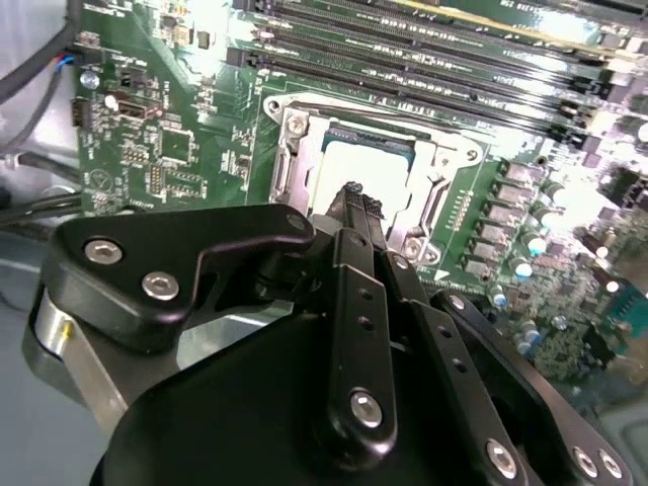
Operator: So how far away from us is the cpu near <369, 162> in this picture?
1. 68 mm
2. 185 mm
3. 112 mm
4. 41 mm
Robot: 2.
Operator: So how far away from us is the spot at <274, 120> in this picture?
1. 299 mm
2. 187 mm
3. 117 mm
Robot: 2.
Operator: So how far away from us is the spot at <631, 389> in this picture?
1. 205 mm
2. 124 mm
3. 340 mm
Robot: 1.
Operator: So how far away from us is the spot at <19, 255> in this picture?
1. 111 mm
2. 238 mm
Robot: 2.
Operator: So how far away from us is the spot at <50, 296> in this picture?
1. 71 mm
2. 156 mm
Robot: 1.
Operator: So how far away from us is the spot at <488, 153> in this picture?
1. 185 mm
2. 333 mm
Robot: 1.
